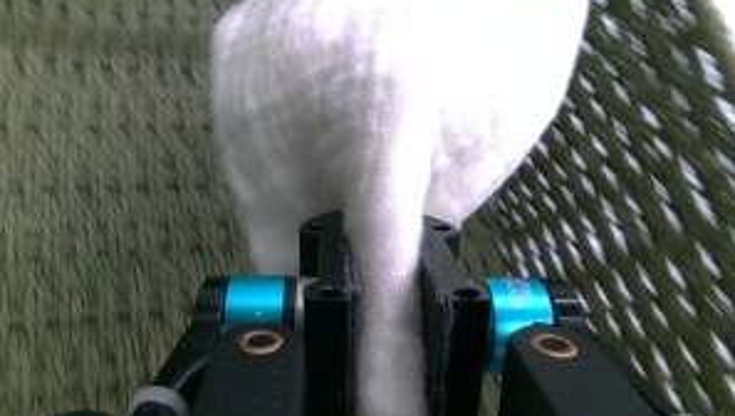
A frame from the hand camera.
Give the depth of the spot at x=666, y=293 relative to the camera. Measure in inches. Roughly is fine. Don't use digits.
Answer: Seven inches.
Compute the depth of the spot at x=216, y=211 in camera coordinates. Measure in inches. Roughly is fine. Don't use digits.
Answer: Eight inches.
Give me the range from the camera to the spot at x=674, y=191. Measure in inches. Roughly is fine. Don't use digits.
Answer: Seven inches.
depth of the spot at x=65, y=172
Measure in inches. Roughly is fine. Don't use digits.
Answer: Seven inches.
